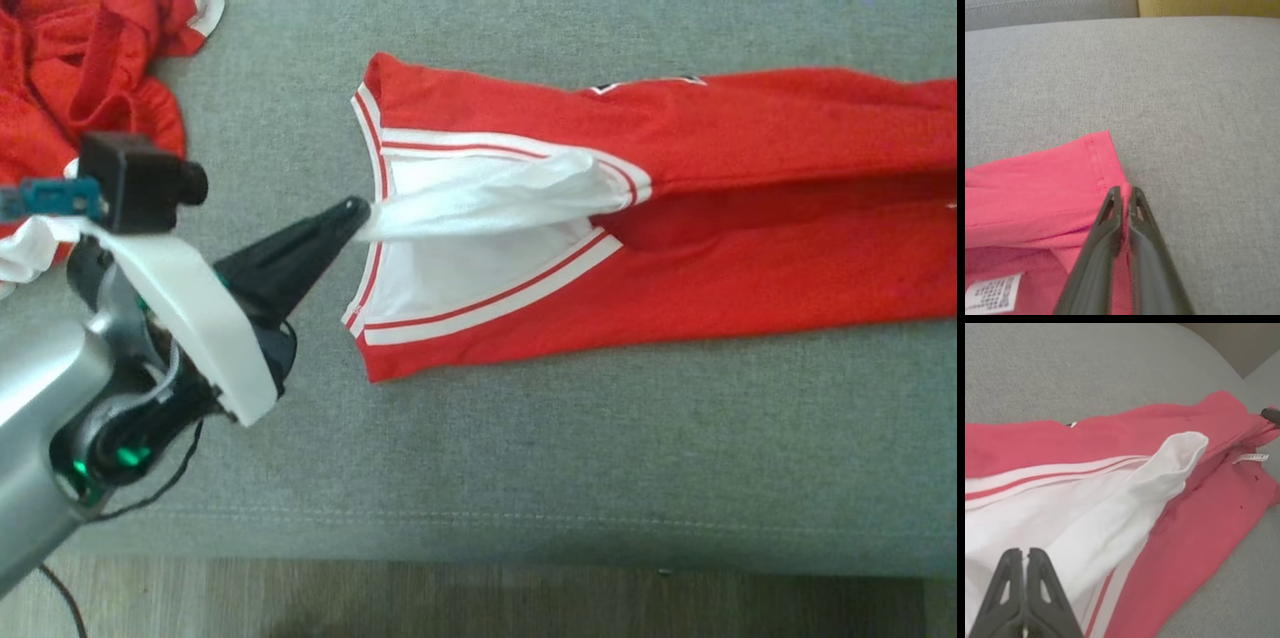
Question: What is the direct line distance between point (1178, 447) and the garment located at (995, 451)?
A) 48 mm
B) 98 mm
Answer: B) 98 mm

Question: Looking at this photo, what's the depth of the garment located at (995, 451)?
A) 353 mm
B) 190 mm
Answer: B) 190 mm

Question: depth from camera for point (1178, 447)
A) 186 mm
B) 87 mm
C) 19 mm
D) 40 mm
Answer: A) 186 mm

Question: Check: point (1001, 532) nearer than 100 mm to camera?
A) Yes
B) No
Answer: B) No

